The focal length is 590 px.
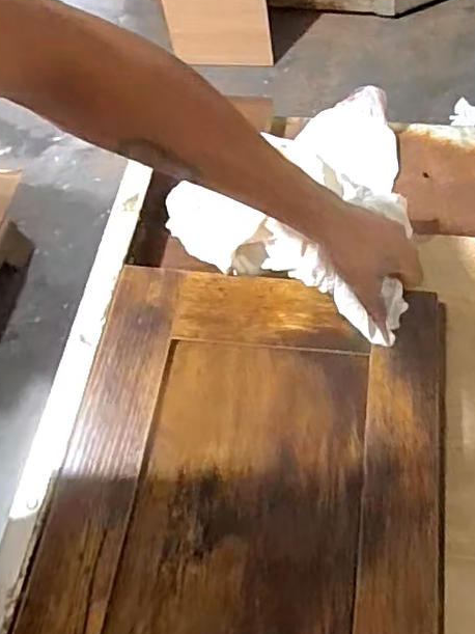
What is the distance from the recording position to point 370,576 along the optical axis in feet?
1.592

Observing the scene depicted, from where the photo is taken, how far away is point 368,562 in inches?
19.23

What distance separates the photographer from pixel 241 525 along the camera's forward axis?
0.519 m

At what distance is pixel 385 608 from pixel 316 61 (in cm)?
163.0

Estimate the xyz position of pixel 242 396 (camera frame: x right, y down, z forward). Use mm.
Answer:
(8, 62, 545)

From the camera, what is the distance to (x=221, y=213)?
0.605 m

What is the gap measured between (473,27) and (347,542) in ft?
5.588

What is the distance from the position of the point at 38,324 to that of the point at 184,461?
3.970 feet

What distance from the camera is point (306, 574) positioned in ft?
1.634

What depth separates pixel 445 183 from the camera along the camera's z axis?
632 mm

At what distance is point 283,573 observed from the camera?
1.647 ft

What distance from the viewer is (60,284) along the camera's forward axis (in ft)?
5.517

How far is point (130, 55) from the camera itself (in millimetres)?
350

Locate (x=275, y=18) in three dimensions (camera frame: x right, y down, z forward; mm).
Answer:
(114, -1002, 1841)

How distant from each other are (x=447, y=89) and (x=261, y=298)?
133.1 cm

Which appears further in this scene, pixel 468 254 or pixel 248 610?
pixel 468 254

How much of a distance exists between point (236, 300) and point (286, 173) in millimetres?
171

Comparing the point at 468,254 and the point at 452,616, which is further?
the point at 468,254

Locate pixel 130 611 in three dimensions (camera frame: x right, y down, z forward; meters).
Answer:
(-0.069, 0.202, 0.509)

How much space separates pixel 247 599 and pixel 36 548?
0.163m
